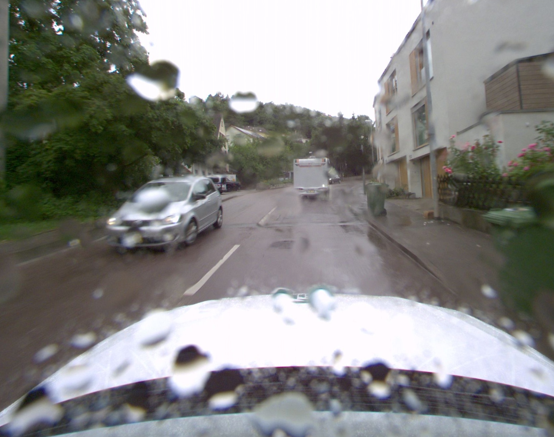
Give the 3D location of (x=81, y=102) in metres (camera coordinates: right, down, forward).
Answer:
(-6.80, -4.04, 11.22)

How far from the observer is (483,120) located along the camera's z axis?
995 cm

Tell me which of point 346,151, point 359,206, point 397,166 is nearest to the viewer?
point 359,206

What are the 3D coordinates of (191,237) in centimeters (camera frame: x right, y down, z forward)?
(-191, 38, 758)

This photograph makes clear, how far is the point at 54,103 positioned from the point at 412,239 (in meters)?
12.7

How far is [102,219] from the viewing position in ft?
38.9

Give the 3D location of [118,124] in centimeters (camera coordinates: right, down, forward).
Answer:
(-601, -359, 1223)

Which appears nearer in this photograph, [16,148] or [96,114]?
[96,114]

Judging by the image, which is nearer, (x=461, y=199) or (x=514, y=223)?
(x=514, y=223)

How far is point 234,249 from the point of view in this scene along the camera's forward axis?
695 cm

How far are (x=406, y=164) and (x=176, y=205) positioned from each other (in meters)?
15.7

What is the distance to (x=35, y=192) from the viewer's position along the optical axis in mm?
12334

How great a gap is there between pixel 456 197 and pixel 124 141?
11284 millimetres

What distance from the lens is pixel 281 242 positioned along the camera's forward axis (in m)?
7.48

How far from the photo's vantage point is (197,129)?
1700cm

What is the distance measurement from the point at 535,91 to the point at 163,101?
1378cm

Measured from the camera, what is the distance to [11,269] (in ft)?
19.7

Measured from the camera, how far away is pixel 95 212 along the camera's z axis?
12.4 m

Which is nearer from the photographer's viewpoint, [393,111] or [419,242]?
[419,242]

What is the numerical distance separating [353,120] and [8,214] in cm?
6015

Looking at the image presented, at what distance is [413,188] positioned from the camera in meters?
17.7

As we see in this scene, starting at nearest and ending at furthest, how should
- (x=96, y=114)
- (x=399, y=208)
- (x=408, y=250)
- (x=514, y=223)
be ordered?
(x=514, y=223) < (x=408, y=250) < (x=96, y=114) < (x=399, y=208)

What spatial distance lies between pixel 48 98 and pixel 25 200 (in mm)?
3619
